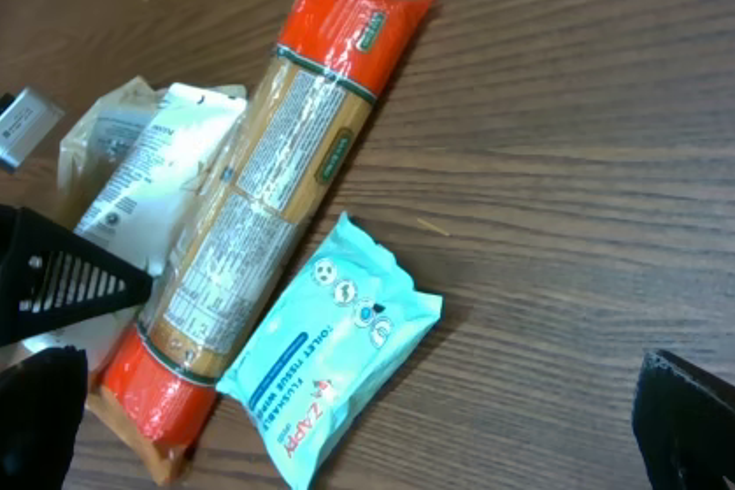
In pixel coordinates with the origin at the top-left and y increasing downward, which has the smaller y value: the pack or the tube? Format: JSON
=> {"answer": "the tube"}
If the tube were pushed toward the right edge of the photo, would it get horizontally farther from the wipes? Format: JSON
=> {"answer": "no"}
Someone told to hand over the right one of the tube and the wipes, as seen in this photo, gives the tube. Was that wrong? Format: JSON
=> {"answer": "yes"}
